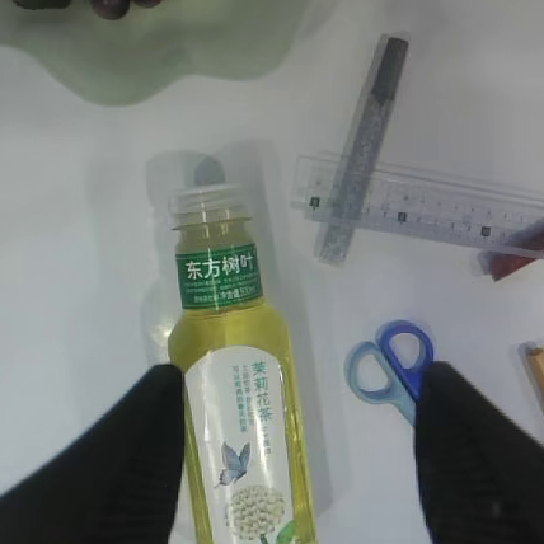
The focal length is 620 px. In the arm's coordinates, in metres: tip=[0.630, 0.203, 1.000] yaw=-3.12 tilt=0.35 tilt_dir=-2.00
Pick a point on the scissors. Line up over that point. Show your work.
Scissors: pixel (403, 390)
Going straight down, the gripper lands at: (234, 289)
Error right in the image ≈ 0.101 m
Error up in the image ≈ -0.065 m
Image right, in the arm's axes = (cos(yaw), sin(yaw)) = (cos(-3.12), sin(-3.12)) = (-1.000, -0.022)
Image up, in the arm's axes = (-sin(yaw), cos(yaw)) = (0.022, -1.000)
Move = error right * image right + error up * image up = 0.101 * (-1.000, -0.022) + (-0.065) * (0.022, -1.000) = (-0.102, 0.063) m
New position = tip + move = (0.630, 0.203) + (-0.102, 0.063) = (0.528, 0.266) m
Length of the move = sqrt((-0.102)^2 + 0.063^2) = 0.120 m
Already lined up (within 0.02 m)? 0.120 >= 0.02, so no
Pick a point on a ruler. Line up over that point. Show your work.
Ruler: pixel (411, 202)
Going straight down, the gripper lands at: (234, 289)
Error right in the image ≈ 0.104 m
Error up in the image ≈ 0.043 m
Image right, in the arm's axes = (cos(yaw), sin(yaw)) = (cos(-3.12), sin(-3.12)) = (-1.000, -0.022)
Image up, in the arm's axes = (-sin(yaw), cos(yaw)) = (0.022, -1.000)
Move = error right * image right + error up * image up = 0.104 * (-1.000, -0.022) + 0.043 * (0.022, -1.000) = (-0.103, -0.045) m
New position = tip + move = (0.630, 0.203) + (-0.103, -0.045) = (0.527, 0.158) m
Length of the move = sqrt((-0.103)^2 + (-0.045)^2) = 0.112 m
Already lined up (within 0.02 m)? 0.112 >= 0.02, so no
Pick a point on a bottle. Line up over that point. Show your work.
Bottle: pixel (230, 340)
Going straight down, the gripper lands at: (234, 289)
Error right in the image ≈ -0.002 m
Error up in the image ≈ -0.023 m
Image right, in the arm's axes = (cos(yaw), sin(yaw)) = (cos(-3.12), sin(-3.12)) = (-1.000, -0.022)
Image up, in the arm's axes = (-sin(yaw), cos(yaw)) = (0.022, -1.000)
Move = error right * image right + error up * image up = -0.002 * (-1.000, -0.022) + (-0.023) * (0.022, -1.000) = (0.001, 0.023) m
New position = tip + move = (0.630, 0.203) + (0.001, 0.023) = (0.631, 0.226) m
Length of the move = sqrt(0.001^2 + 0.023^2) = 0.023 m
Already lined up (within 0.02 m)? 0.023 >= 0.02, so no
